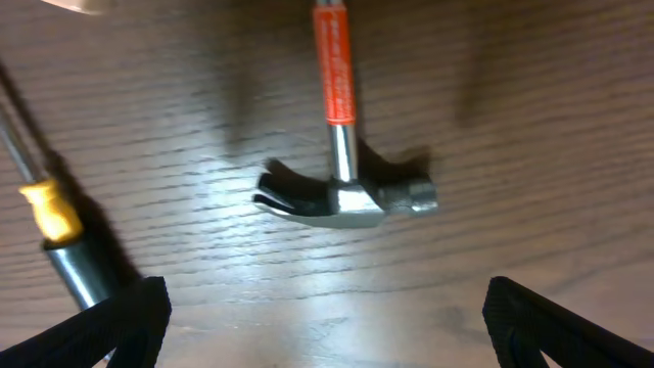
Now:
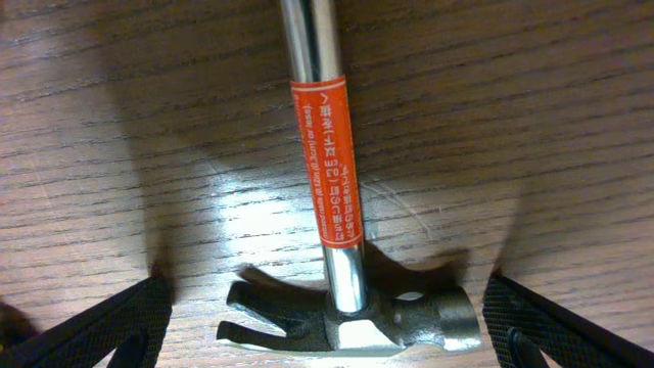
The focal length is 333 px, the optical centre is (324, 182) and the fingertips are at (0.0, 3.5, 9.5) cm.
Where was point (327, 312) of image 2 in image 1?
[330, 188]
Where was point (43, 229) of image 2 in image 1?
[125, 128]
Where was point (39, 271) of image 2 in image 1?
[116, 165]
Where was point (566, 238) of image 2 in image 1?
[497, 137]
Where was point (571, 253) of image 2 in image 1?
[503, 149]
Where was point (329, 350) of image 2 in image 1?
[332, 214]
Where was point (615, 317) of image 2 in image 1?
[535, 206]
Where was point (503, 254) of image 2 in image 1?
[454, 149]
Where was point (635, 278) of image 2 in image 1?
[544, 171]
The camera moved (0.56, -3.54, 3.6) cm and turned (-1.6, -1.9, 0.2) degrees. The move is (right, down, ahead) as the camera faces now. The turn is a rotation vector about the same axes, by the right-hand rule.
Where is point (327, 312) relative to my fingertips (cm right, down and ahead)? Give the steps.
Same point in image 1: (330, 188)
Lens distortion: small
With the camera's turn undone = (330, 188) rotated by (1.6, 1.9, -0.2) degrees = (341, 179)
Shift in y = 179 - 312 = -133 px
Pixels from centre = 179 - 182 = -3 px
Depth = (focal length * move down - pixels from centre * move ahead) / shift = (333 * (-3.54) - (-3) * 3.6) / (-133) = (-1178.82 - (-10.8)) / (-133) = -1168.02 / (-133) = 8.8 cm
Right of the camera = (x - centre x) * depth / focal length = (327 - 324) * 8.8 / 333 = 0.1 cm
Down from the camera = (y - centre y) * depth / focal length = (312 - 182) * 8.8 / 333 = 3.4 cm
Offset = (right, down, depth) - fingertips = (0.1, 3.4, 8.8) - (0.0, 3.5, 9.5) = (0.1, -0.1, -0.7) cm
Between the fingers? yes
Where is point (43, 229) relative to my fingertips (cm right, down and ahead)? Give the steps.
Same point in image 1: (125, 128)
Lens distortion: small
With the camera's turn undone = (125, 128) rotated by (1.6, 1.9, -0.2) degrees = (139, 120)
Shift in y = 120 - 229 = -109 px
Pixels from centre = 120 - 182 = -62 px
Depth = (focal length * move down - pixels from centre * move ahead) / shift = (333 * (-3.54) - (-62) * 3.6) / (-109) = (-1178.82 - (-223.2)) / (-109) = -955.62 / (-109) = 8.8 cm
Right of the camera = (x - centre x) * depth / focal length = (43 - 324) * 8.8 / 333 = -7.4 cm
Down from the camera = (y - centre y) * depth / focal length = (229 - 182) * 8.8 / 333 = 1.2 cm
Offset = (right, down, depth) - fingertips = (-7.4, 1.2, 8.8) - (0.0, 3.5, 9.5) = (-7.4, -2.3, -0.7) cm
Between the fingers? no
